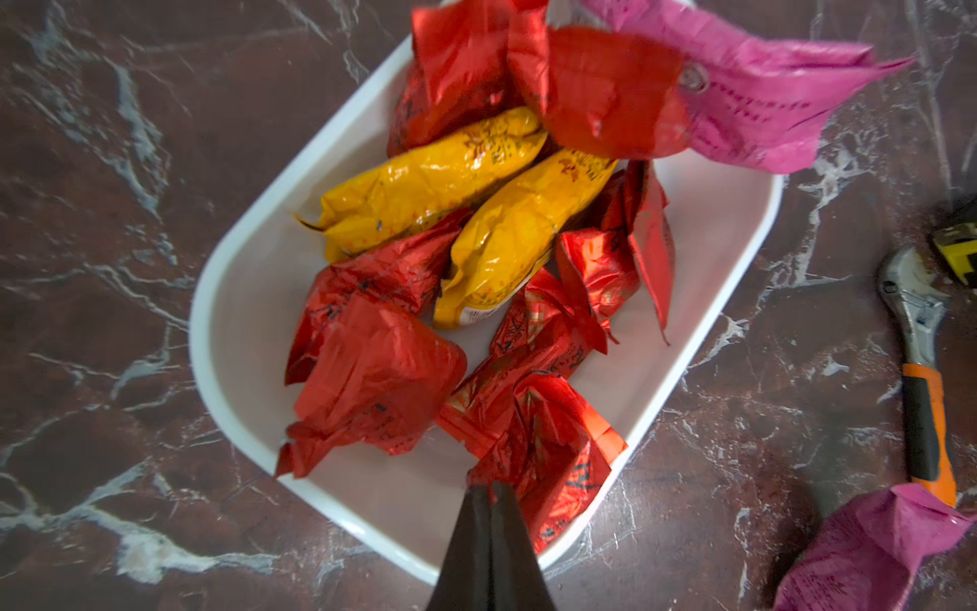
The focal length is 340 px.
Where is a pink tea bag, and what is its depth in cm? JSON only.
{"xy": [765, 92], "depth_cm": 12.1}
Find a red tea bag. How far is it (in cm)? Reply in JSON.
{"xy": [388, 372], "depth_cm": 10.8}
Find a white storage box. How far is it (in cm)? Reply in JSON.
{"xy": [392, 499], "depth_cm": 13.7}
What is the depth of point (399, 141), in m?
0.128
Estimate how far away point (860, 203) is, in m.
0.262
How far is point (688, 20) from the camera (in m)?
0.123
